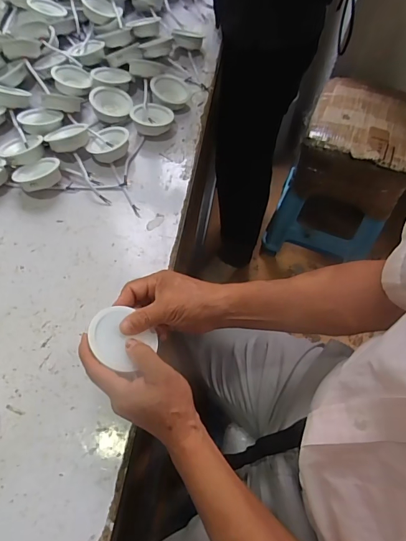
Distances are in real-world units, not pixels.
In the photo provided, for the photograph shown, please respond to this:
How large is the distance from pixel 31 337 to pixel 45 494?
0.595 feet

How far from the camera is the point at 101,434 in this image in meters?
0.413

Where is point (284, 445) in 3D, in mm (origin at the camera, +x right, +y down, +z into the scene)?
(97, 208, 432)

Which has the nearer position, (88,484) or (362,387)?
(362,387)

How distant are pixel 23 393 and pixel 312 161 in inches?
35.73

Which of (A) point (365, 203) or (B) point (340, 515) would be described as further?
(A) point (365, 203)

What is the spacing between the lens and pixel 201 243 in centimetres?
131.1

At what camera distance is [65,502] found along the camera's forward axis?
0.380 metres

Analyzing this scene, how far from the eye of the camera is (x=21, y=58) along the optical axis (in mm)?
690

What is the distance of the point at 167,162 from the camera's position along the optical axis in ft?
2.053

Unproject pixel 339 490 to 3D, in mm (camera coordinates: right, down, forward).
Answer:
(119, 193, 319)

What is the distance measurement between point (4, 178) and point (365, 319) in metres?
0.547

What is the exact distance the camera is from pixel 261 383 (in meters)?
0.560

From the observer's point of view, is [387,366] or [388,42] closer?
[387,366]

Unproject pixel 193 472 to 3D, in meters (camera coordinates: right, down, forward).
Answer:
(-0.008, 0.186, 0.333)

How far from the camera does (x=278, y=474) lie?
43.2 centimetres

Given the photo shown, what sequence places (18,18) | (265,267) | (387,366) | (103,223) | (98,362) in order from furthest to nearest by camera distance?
(265,267) → (18,18) → (103,223) → (98,362) → (387,366)

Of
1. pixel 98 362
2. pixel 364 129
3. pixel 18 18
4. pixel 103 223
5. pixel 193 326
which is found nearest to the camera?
pixel 98 362

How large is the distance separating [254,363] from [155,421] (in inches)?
10.25

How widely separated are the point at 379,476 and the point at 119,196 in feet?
1.602

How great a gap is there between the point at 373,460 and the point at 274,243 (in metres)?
1.106

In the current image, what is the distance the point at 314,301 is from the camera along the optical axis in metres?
0.414

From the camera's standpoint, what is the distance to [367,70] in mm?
1175
